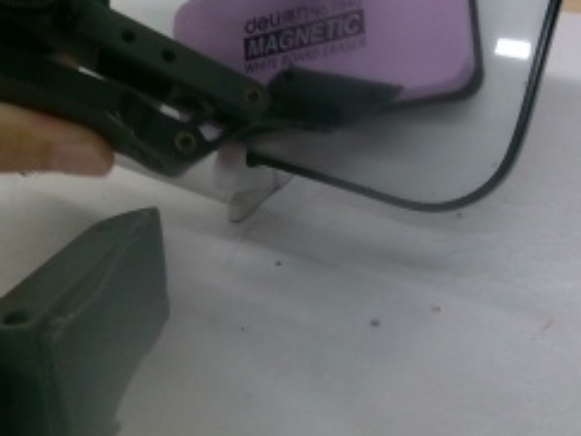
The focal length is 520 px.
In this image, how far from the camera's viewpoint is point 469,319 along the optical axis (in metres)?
0.173

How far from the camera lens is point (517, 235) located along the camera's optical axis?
0.198m

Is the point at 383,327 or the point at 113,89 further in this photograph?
the point at 383,327

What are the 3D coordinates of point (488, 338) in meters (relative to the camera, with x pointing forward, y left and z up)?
(0.167, -0.065, -0.040)

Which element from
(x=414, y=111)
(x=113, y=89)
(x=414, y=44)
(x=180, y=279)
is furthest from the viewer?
(x=180, y=279)

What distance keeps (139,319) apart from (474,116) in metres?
0.129

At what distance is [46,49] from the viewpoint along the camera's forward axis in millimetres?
132

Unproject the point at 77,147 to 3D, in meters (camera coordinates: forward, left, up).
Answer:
(0.140, 0.055, 0.018)

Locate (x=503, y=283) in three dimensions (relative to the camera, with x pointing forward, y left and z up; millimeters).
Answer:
(182, -77, -24)

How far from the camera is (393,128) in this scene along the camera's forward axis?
18.3 cm

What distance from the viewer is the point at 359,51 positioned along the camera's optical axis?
16.8 centimetres

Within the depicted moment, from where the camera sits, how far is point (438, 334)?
6.73 inches

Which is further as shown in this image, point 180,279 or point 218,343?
point 180,279

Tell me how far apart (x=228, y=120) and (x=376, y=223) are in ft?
0.280

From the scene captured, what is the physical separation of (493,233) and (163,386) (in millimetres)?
133

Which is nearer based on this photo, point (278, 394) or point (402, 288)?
point (278, 394)

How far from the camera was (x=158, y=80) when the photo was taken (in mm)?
144

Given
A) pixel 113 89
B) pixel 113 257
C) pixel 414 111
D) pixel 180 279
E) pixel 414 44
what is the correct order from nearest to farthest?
1. pixel 113 257
2. pixel 113 89
3. pixel 414 44
4. pixel 414 111
5. pixel 180 279

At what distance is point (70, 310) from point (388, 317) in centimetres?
12.9

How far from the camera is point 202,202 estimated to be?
0.782ft

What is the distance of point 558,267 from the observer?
0.184 meters

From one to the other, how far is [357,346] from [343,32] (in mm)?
105

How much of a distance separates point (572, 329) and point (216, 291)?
0.125 m
